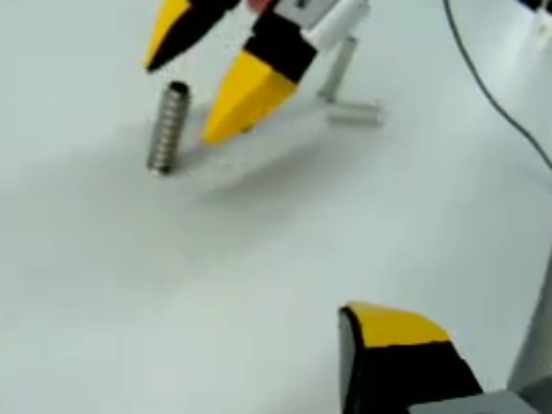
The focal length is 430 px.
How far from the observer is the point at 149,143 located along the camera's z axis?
0.250 metres

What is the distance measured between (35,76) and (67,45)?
0.050 metres

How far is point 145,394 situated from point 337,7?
0.578ft

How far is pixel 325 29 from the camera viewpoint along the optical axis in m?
0.170

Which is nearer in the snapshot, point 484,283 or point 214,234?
point 214,234

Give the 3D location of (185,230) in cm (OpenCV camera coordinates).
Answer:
(-4.6, 1.2, 21.9)

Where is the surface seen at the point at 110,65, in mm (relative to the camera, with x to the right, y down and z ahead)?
(-120, -103, 286)

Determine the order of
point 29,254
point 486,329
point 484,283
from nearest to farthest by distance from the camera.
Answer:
point 29,254 < point 486,329 < point 484,283

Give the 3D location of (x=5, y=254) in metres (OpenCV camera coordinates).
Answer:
(-0.121, 0.027, 0.169)

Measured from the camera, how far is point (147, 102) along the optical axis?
0.273m

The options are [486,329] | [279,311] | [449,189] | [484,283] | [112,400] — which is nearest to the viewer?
[112,400]

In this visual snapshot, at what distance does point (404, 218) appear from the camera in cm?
28.5

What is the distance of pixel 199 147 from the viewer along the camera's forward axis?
0.864 ft

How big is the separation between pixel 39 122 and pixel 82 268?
4.17 inches

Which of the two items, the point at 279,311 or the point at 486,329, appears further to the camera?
the point at 486,329

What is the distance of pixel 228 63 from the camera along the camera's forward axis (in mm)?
338

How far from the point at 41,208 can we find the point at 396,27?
52.1 centimetres

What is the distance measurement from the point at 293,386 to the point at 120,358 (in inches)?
2.99

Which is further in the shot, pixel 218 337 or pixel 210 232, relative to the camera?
pixel 210 232

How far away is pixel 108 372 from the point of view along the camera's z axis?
6.23 inches

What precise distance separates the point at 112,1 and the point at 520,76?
639 millimetres

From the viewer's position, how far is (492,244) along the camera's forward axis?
11.78 inches

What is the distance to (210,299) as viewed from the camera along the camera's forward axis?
0.199 meters
